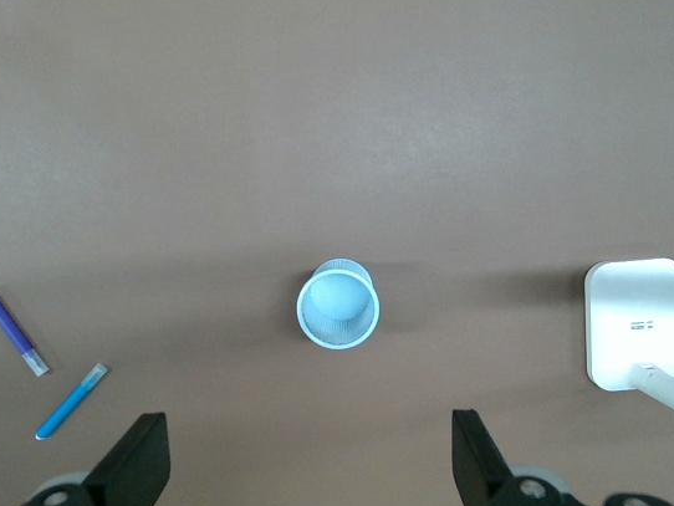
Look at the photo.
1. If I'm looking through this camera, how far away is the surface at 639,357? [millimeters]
594 millimeters
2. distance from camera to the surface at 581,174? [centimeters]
58.5 centimeters
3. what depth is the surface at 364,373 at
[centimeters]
62.9 centimeters
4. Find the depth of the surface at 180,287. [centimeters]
62.0 centimeters
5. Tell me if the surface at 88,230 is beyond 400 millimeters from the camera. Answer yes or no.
yes
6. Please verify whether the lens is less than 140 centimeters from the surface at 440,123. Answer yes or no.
yes
